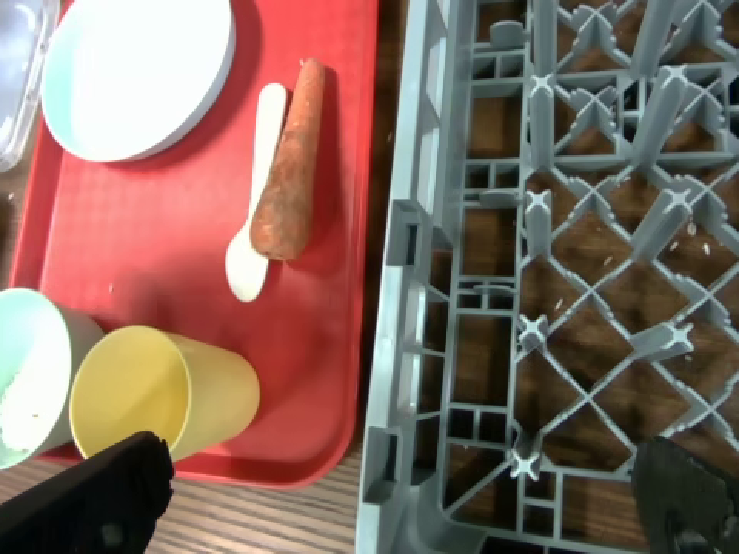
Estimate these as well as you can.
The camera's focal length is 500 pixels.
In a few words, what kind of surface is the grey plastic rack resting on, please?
A wooden surface
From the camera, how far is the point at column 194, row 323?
About 0.357 meters from the camera.
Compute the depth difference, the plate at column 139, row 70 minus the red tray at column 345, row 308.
By about 0.102 meters.
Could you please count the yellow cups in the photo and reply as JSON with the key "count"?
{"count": 1}
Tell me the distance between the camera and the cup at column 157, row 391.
0.308 meters from the camera.
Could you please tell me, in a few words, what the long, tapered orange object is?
A carrot
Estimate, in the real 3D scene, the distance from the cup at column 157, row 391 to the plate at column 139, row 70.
They're about 0.273 meters apart.
